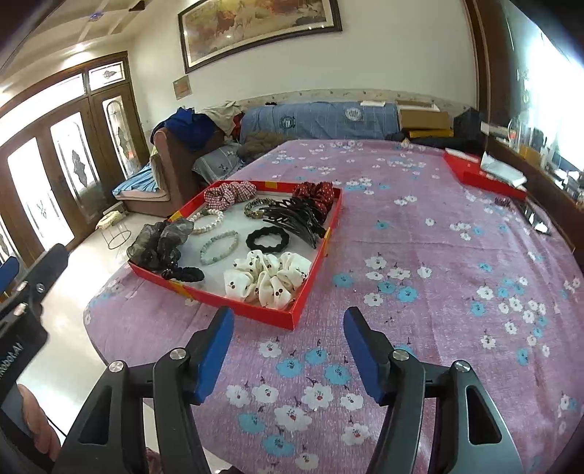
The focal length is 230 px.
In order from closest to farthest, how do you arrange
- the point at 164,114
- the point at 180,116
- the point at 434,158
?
the point at 434,158, the point at 180,116, the point at 164,114

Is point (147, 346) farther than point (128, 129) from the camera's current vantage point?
No

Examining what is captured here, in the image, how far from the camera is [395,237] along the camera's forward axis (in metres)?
0.299

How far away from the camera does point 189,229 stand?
0.949 ft

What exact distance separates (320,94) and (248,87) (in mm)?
794

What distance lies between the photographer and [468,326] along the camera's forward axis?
17.2 centimetres

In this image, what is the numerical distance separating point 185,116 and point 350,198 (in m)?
1.786

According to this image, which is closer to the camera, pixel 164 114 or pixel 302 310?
pixel 302 310

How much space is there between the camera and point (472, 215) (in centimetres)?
32.2

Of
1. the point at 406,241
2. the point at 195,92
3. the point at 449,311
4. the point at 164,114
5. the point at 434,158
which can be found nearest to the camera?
the point at 449,311

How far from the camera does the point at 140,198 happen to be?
2061mm

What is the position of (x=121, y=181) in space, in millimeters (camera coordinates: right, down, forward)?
(-2615, -1101, 2667)

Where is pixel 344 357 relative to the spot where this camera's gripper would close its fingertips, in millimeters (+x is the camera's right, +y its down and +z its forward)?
(49, 58, 50)

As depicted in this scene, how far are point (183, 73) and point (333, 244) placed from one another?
311.7 cm

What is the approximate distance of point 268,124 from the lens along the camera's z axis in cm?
178.6

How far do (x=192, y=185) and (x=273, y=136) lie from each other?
831 millimetres

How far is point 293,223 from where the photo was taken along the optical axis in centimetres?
30.5

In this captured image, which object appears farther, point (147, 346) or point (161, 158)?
point (161, 158)

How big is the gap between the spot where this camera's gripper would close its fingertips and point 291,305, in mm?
82

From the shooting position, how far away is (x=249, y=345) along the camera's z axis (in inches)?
7.80

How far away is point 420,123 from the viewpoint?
3.486 ft

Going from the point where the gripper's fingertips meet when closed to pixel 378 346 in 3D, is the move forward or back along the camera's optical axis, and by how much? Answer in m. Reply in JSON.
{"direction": "back", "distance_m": 0.051}

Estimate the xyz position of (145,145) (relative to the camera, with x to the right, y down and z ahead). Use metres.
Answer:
(-2.402, -1.789, 2.895)

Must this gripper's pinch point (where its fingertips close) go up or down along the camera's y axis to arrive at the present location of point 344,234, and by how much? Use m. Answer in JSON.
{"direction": "up", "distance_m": 0.062}

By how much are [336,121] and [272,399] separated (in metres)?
1.838

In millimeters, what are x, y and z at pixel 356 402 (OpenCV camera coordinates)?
(55, 121, 144)

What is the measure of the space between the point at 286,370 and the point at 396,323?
0.116 metres
